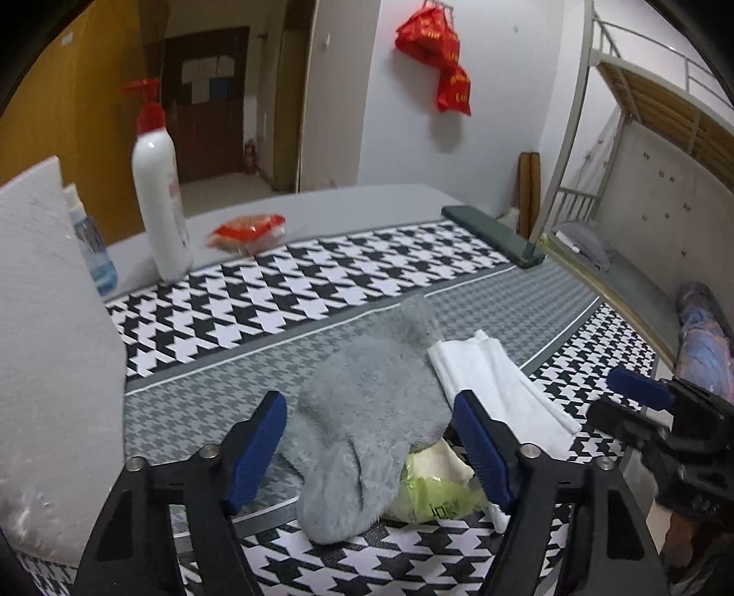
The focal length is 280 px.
Prompt: Estimate the distance from the camera to the spot at pixel <333, 248>. [meters]
Response: Roughly 0.296 metres from the viewpoint.

Prompt: The spot at pixel <236, 98> is how far from the camera? [meters]
Response: It's about 2.329 metres away.

Prompt: How much distance separates the camera from the spot at pixel <400, 440>? [meters]
Response: Its depth is about 0.115 metres.

